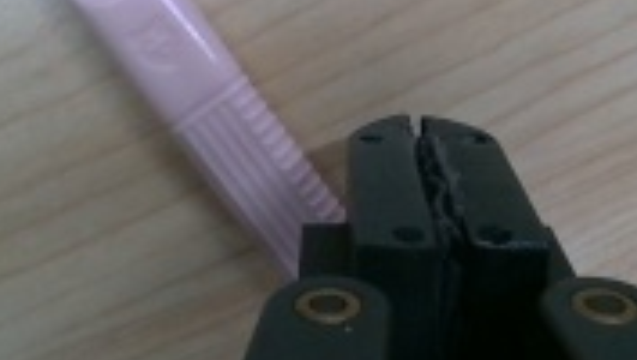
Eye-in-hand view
Of the point at (487, 311) and the point at (332, 48), which is a longer way from the camera?
1. the point at (487, 311) 2. the point at (332, 48)

2

Quick one: depth of the point at (412, 315)?
1. 133mm 2. 79mm 3. 226mm 4. 46mm

2

Quick one: depth of the point at (260, 185)?
1. 108mm 2. 427mm 3. 215mm

1

Estimate how far from the lens the point at (552, 322) is.
1. 71mm 2. 45mm

1

Given the point at (620, 318) and the point at (296, 102), return the one farther from the camera.
1. the point at (620, 318) 2. the point at (296, 102)

2

